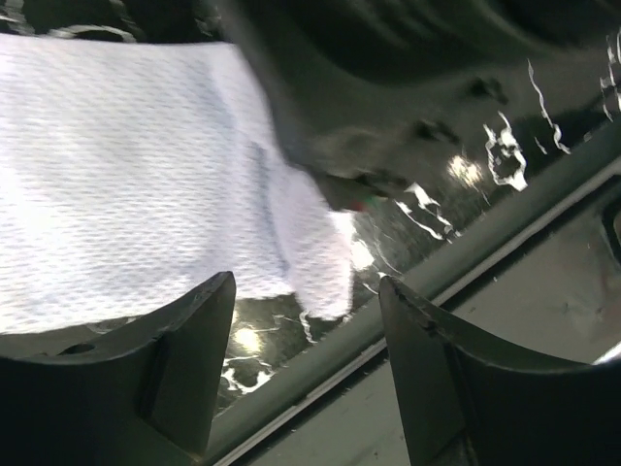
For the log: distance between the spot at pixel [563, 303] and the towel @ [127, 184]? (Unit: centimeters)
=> Somewhere around 29 centimeters.
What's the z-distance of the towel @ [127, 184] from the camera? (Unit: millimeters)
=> Roughly 181 millimeters from the viewpoint.
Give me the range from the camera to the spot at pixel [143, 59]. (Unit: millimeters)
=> It's 174 millimeters away.
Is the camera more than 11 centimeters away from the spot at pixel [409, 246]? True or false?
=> True.
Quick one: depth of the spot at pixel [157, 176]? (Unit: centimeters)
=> It's roughly 18 centimeters from the lens.
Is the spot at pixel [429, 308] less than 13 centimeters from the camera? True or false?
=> True.
